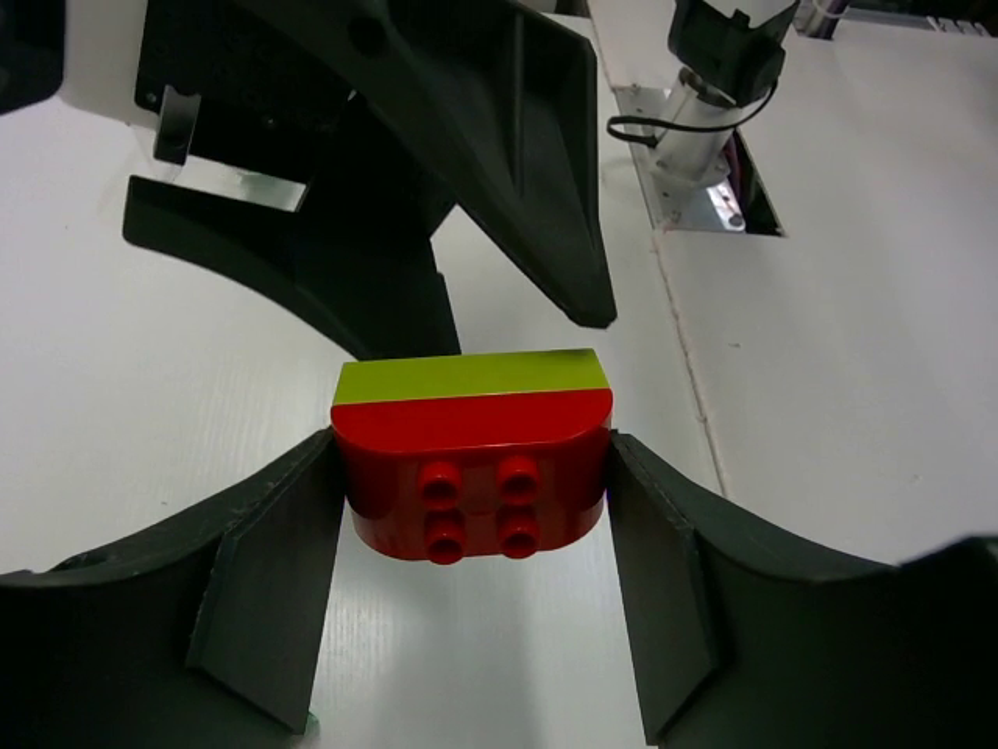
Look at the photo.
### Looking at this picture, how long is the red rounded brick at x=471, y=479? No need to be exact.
6 centimeters.

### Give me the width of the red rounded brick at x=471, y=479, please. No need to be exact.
4 centimeters.

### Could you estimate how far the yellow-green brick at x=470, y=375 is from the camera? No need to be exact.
14 centimeters.

